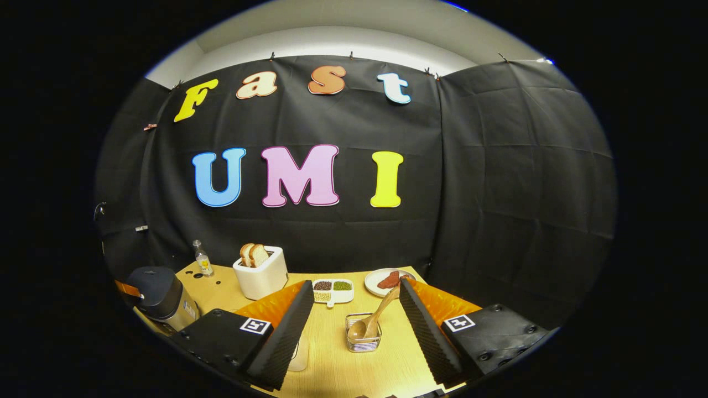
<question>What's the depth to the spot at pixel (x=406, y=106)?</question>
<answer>about 87.4 centimeters</answer>
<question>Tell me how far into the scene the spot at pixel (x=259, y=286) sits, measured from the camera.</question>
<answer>about 45.4 centimeters</answer>
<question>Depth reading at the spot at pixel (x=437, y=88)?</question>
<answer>about 89.8 centimeters</answer>
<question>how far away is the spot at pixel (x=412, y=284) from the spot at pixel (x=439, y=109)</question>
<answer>about 124.6 centimeters</answer>
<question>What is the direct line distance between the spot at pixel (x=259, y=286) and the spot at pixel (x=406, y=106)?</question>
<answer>about 121.9 centimeters</answer>
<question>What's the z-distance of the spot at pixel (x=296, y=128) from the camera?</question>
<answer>about 75.2 centimeters</answer>
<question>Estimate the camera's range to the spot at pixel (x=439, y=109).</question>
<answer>about 93.0 centimeters</answer>
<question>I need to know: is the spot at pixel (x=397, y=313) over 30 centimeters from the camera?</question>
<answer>yes</answer>
